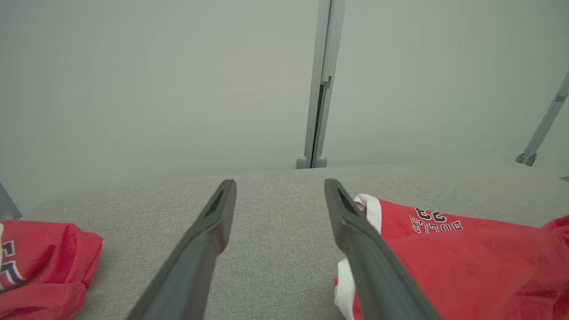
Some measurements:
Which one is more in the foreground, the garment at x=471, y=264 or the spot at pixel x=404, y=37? the garment at x=471, y=264
